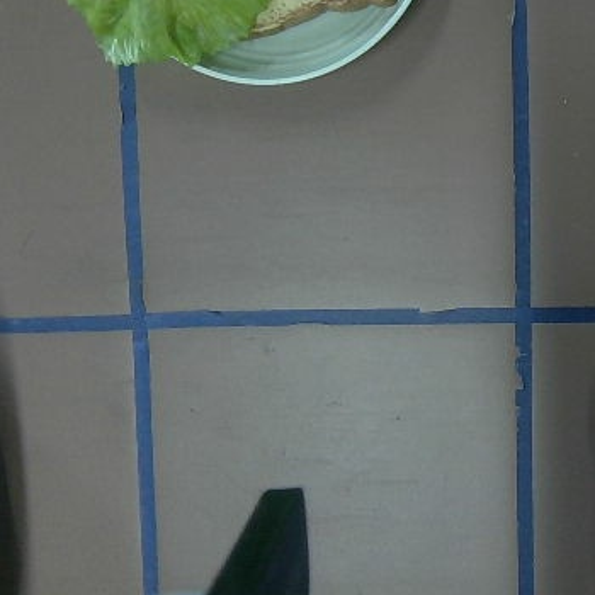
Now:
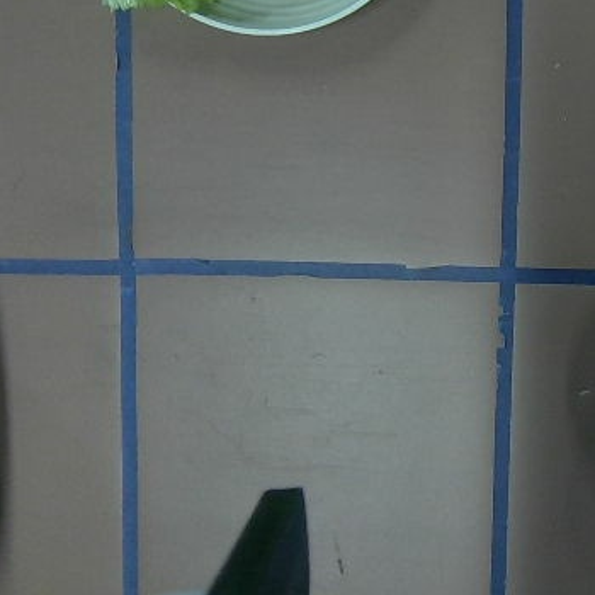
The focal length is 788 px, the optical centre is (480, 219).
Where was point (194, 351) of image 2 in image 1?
[209, 404]
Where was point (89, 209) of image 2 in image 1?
[98, 265]
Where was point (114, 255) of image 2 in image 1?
[126, 310]
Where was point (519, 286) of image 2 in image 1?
[535, 326]
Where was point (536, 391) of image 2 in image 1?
[557, 433]
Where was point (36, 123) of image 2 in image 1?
[43, 180]
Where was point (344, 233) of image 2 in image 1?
[355, 279]
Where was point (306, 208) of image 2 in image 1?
[317, 255]
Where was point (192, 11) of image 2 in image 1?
[195, 63]
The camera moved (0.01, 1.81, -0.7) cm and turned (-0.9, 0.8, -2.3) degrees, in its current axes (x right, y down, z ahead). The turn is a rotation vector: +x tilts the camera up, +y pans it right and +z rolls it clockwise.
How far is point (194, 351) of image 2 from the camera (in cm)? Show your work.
Match in image 1: (209, 404)
Lens distortion: small
Without the rotation = (209, 404) rotated by (0.9, -0.8, 2.3) degrees = (191, 381)
Parallax in y = 381 - 351 = 30 px
Pixels from centre = 381 - 219 = 162 px
Depth = (focal length · move down - pixels from centre · move ahead) / parallax = (788 · 1.81 - 162 · (-0.7)) / 30 = (1426.28 - (-113.4)) / 30 = 1539.68 / 30 = 51.3 cm
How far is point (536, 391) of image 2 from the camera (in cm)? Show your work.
Match in image 1: (557, 433)
Lens distortion: small
Without the rotation = (557, 433) rotated by (0.9, -0.8, 2.3) degrees = (537, 422)
Parallax in y = 422 - 391 = 31 px
Pixels from centre = 422 - 219 = 203 px
Depth = (focal length · move down - pixels from centre · move ahead) / parallax = (788 · 1.81 - 203 · (-0.7)) / 31 = (1426.28 - (-142.1)) / 31 = 1568.38 / 31 = 50.6 cm
